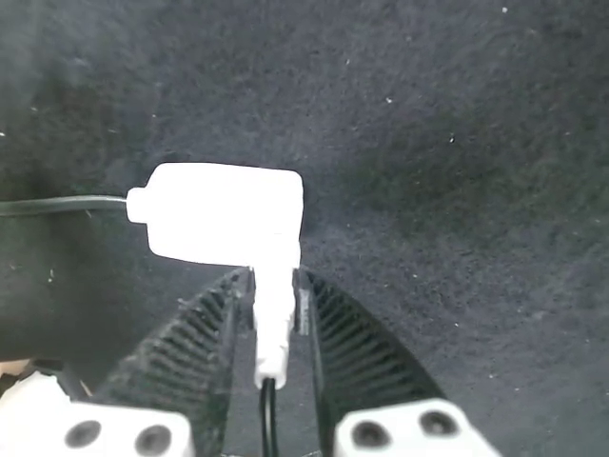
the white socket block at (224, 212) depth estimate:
137 mm.
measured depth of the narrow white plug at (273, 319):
121 mm.
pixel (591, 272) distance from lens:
168 mm.
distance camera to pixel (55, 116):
136 mm.
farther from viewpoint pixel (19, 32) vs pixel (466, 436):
Pixel (19, 32).
